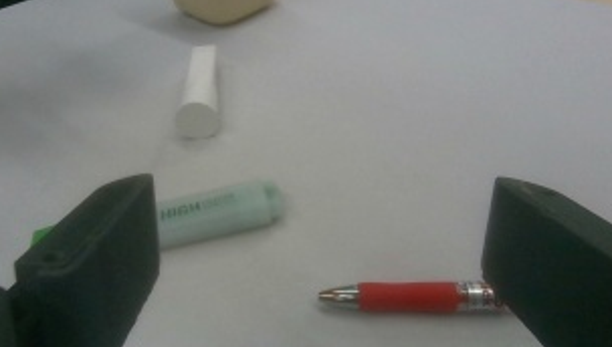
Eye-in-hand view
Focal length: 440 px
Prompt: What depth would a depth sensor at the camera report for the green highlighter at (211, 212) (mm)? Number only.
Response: 207

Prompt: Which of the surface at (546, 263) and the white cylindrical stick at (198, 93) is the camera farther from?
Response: white cylindrical stick at (198, 93)

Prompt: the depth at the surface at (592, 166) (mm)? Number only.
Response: 240

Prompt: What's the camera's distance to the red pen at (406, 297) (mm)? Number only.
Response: 176

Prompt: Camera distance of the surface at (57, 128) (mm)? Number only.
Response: 288

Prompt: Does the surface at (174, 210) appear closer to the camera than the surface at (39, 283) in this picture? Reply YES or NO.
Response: NO

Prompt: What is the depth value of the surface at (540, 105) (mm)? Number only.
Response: 282

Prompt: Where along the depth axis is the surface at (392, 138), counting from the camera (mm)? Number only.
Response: 265

